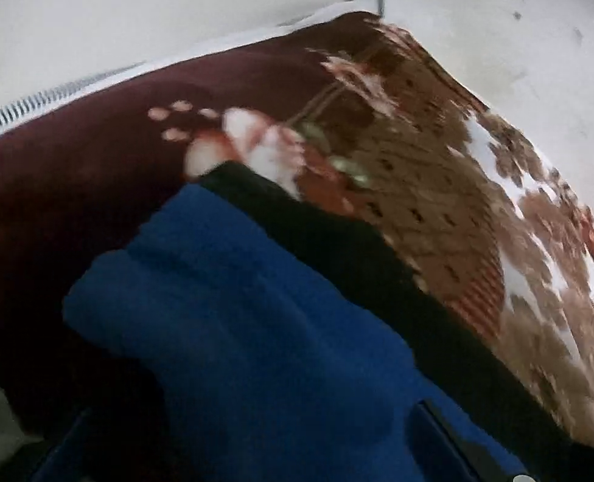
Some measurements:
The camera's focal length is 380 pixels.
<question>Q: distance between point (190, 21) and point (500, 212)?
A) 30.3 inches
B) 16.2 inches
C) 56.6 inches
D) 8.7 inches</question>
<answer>B</answer>
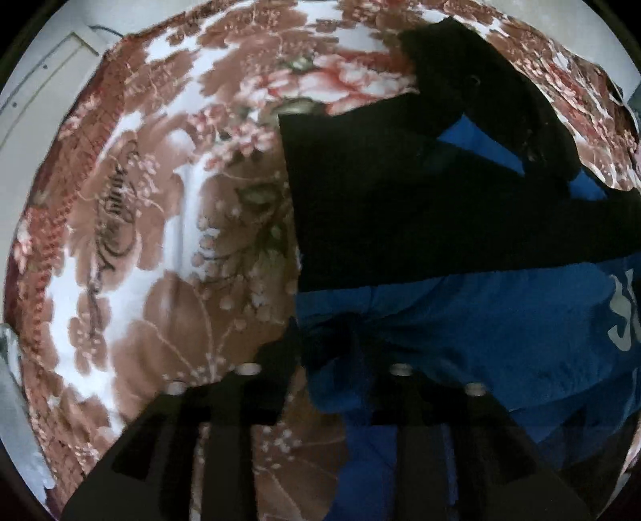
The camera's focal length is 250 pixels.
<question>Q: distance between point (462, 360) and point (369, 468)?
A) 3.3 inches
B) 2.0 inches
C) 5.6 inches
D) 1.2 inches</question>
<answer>A</answer>
